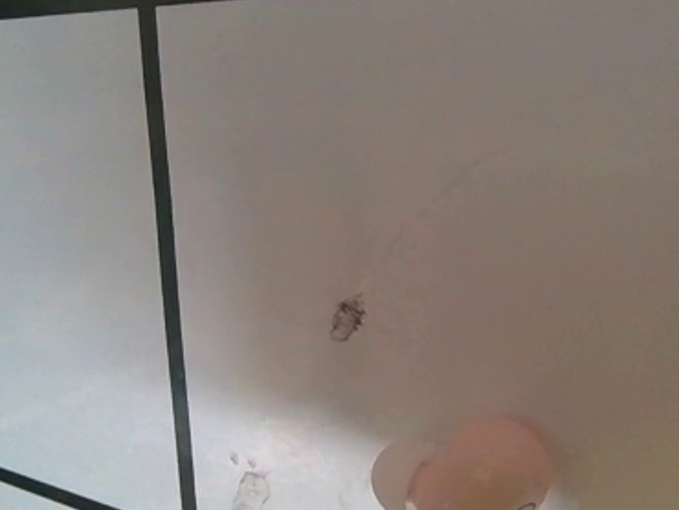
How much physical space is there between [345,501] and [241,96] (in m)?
0.067

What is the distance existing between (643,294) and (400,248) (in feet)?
0.113

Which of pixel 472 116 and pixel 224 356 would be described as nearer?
pixel 472 116

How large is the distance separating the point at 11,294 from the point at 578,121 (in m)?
0.122

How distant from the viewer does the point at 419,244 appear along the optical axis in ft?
0.339

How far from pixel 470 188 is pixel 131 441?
89mm

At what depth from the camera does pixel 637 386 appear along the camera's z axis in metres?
0.089

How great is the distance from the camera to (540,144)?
91 millimetres

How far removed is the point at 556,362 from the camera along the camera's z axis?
0.311ft

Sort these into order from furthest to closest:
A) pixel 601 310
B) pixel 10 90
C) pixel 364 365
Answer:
pixel 10 90 → pixel 364 365 → pixel 601 310

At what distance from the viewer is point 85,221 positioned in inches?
5.53

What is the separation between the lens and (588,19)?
8.6cm

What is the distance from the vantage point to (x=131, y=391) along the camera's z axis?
14.3 cm

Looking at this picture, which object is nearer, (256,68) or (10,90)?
(256,68)

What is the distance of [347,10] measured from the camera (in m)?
0.103

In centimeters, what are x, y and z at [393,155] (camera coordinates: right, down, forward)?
(0.8, -1.4, 10.3)

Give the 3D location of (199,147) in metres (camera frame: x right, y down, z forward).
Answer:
(-0.022, -0.017, 0.122)

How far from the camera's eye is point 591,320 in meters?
0.091

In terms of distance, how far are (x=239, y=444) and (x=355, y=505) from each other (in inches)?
0.98

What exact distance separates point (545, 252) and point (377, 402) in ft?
0.120

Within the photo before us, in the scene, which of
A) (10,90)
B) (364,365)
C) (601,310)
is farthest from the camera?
(10,90)

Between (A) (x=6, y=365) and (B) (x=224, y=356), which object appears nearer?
(B) (x=224, y=356)

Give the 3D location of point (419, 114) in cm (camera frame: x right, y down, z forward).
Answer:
(1.1, -1.9, 10.0)
